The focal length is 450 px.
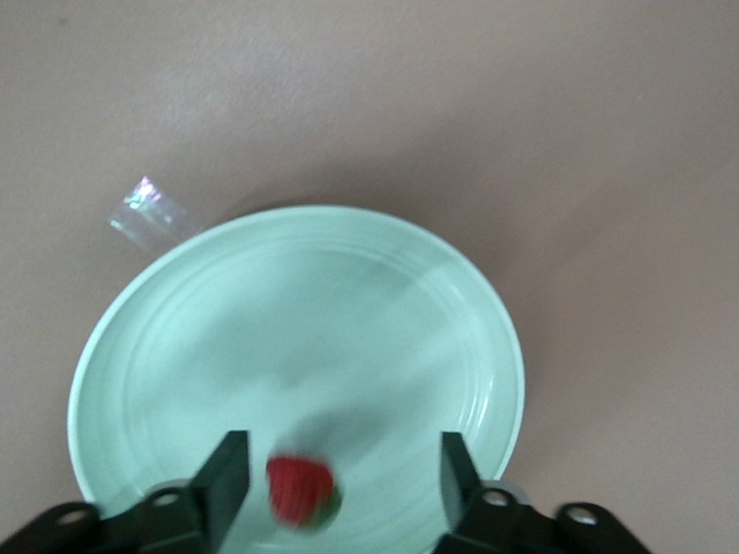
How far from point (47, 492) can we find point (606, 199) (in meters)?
0.30

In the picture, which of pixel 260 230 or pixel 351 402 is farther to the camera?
pixel 351 402

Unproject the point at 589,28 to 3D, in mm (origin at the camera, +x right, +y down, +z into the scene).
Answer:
(98, -115, 201)

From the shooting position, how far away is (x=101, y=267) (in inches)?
7.29

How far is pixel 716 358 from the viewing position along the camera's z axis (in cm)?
27.1

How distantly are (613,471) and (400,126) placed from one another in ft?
0.81

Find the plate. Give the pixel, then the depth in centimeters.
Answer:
[288, 346], 20.6 centimeters

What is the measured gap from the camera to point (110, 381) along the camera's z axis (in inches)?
7.11

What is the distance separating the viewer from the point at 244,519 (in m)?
0.22

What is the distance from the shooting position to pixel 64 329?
18.9 centimetres

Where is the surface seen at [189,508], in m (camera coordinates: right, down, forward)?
(-0.044, 0.055, 0.107)

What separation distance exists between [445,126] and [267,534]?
214 millimetres

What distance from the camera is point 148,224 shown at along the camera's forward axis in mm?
185

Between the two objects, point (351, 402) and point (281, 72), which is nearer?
point (281, 72)

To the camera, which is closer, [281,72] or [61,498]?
[281,72]

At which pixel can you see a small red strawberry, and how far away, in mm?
(301, 489), 189 mm

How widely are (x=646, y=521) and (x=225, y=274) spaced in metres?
0.31

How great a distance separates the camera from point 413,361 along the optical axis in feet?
0.72

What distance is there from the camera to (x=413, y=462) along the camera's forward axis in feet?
0.77
